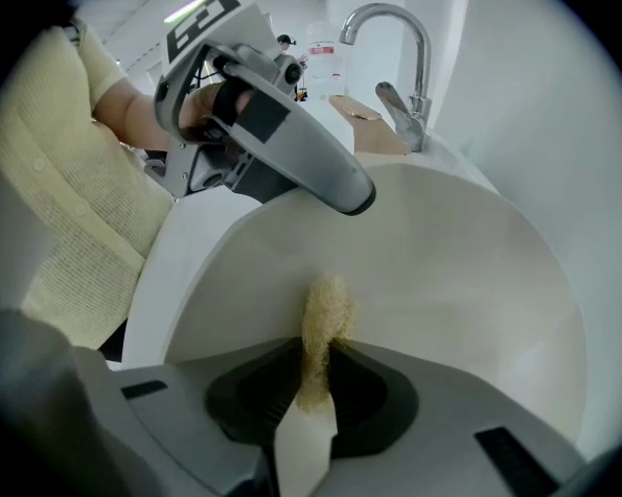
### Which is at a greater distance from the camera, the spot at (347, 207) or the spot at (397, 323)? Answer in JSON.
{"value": "spot at (397, 323)"}

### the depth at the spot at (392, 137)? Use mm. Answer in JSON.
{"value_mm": 116}

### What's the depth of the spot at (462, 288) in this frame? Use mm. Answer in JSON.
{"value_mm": 113}

